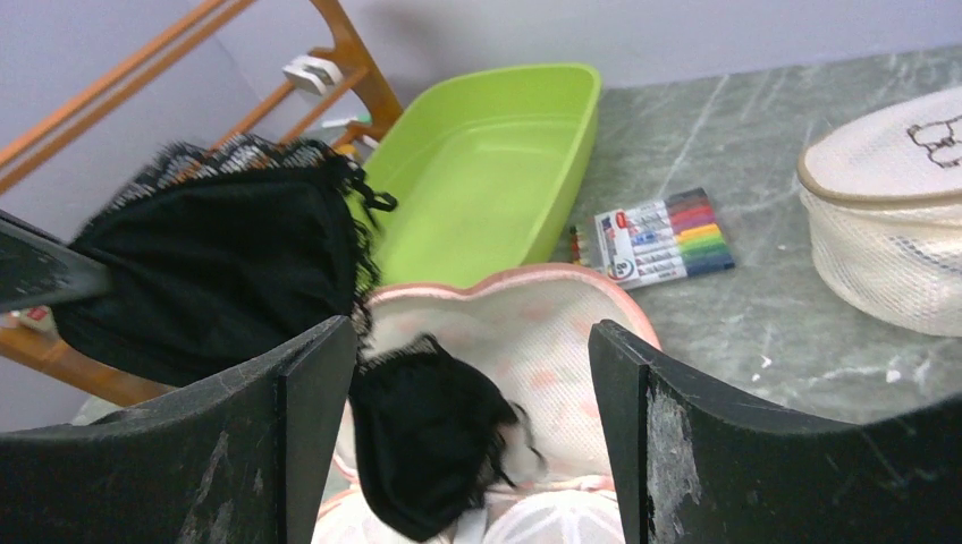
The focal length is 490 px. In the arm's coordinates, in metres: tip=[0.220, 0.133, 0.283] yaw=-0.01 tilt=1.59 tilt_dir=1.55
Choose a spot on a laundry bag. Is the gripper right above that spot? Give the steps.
Laundry bag: pixel (879, 172)
Where the gripper would land: (625, 537)
Error right in the picture ≈ 0.231 m
Error up in the picture ≈ 0.196 m
Picture right, in the arm's axes = (cos(yaw), sin(yaw)) = (cos(-0.01), sin(-0.01)) = (1.000, -0.010)
Picture up, in the arm's axes = (-sin(yaw), cos(yaw)) = (0.010, 1.000)
Move = error right · picture right + error up · picture up = 0.231 · (1.000, -0.010) + 0.196 · (0.010, 1.000) = (0.233, 0.194) m
Goal = tip + move = (0.220, 0.133) + (0.233, 0.194) = (0.453, 0.327) m
Distance to move = √(0.233² + 0.194²) = 0.303 m
Lined up (within 0.02 m)? 0.303 ≥ 0.02, so no
